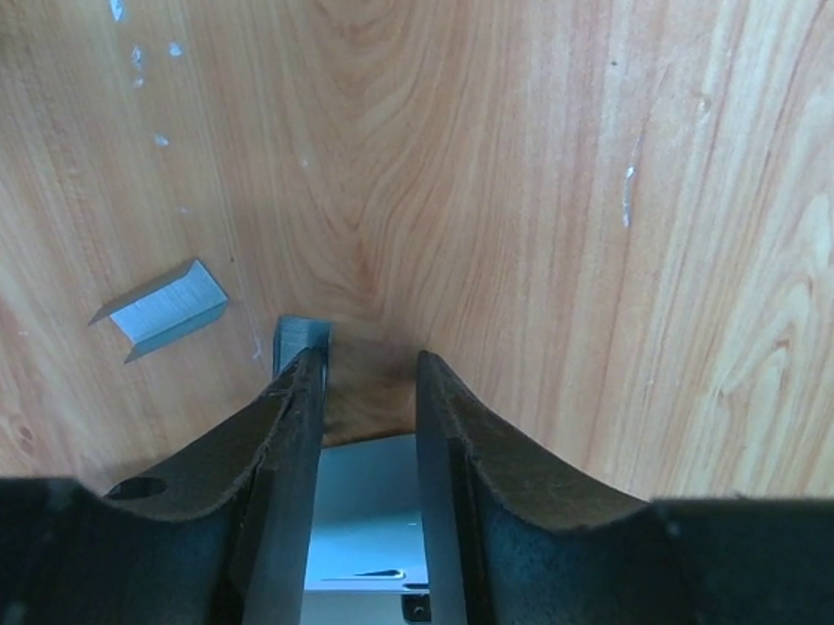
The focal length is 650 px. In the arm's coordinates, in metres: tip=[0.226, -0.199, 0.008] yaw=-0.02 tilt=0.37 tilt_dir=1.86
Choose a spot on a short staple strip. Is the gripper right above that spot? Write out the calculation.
Short staple strip: pixel (302, 339)
Going straight down, the gripper lands at: (369, 358)
Error right in the image ≈ -0.016 m
Error up in the image ≈ 0.006 m
Image right, in the arm's axes = (cos(yaw), sin(yaw)) = (cos(-0.02), sin(-0.02)) = (1.000, -0.020)
Image up, in the arm's axes = (-sin(yaw), cos(yaw)) = (0.020, 1.000)
Move = error right × image right + error up × image up = -0.016 × (1.000, -0.020) + 0.006 × (0.020, 1.000) = (-0.016, 0.006) m
Target = tip + move = (0.226, -0.199) + (-0.016, 0.006) = (0.210, -0.193) m
Distance to move = √((-0.016)² + 0.006²) = 0.017 m
Lined up (within 0.02 m)? 0.017 < 0.02, so yes
